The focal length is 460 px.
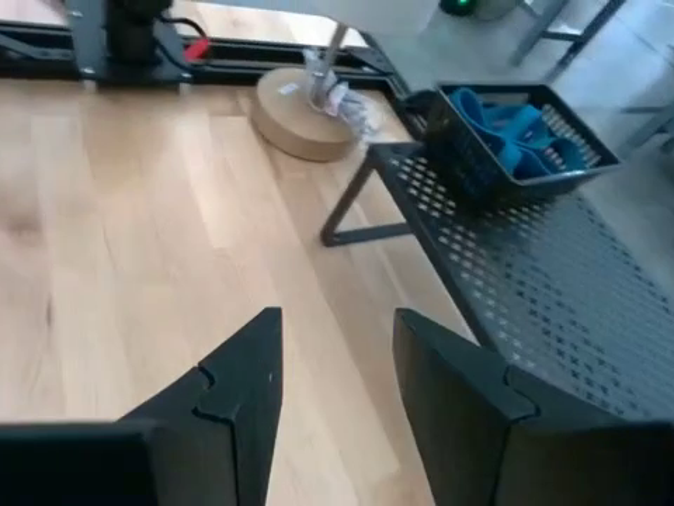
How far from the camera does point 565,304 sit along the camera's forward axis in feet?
1.183

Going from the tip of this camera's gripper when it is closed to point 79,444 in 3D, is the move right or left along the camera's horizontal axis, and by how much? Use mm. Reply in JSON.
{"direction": "left", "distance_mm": 21}

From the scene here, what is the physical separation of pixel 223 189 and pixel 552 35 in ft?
12.507

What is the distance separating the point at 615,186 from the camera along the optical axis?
9.596ft

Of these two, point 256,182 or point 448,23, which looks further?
point 448,23

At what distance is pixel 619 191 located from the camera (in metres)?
2.899

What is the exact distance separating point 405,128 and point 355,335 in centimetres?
35.0

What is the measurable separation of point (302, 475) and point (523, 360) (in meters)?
0.184

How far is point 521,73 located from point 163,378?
11.849ft

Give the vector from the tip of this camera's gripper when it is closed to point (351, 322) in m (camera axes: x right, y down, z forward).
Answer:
(0.011, 0.049, 0.335)

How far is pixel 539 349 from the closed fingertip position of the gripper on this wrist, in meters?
0.257

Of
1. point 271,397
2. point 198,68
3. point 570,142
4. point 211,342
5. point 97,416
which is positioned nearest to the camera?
point 271,397

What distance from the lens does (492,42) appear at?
3481 mm

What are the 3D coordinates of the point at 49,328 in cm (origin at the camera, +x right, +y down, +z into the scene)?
(-22.1, 5.8, 33.2)

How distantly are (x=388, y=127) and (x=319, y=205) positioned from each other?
0.675 feet

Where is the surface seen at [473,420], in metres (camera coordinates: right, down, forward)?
(0.021, 0.025, 0.071)

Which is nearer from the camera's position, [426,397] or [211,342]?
[426,397]

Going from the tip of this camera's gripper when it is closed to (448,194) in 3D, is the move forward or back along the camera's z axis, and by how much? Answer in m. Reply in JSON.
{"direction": "forward", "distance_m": 0.274}

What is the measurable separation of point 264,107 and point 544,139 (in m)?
0.300

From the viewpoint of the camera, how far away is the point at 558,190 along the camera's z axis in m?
0.409

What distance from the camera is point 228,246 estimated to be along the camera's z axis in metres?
0.438

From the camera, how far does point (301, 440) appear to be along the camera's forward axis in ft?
1.192

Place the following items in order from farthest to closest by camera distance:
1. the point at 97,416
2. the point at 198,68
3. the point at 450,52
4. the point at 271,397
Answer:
the point at 450,52
the point at 198,68
the point at 97,416
the point at 271,397

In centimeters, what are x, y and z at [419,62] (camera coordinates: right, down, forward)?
(50.3, -117.9, 285.7)

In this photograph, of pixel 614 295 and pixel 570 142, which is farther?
pixel 570 142

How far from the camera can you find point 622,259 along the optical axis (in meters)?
0.426

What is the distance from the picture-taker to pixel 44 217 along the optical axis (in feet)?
1.251
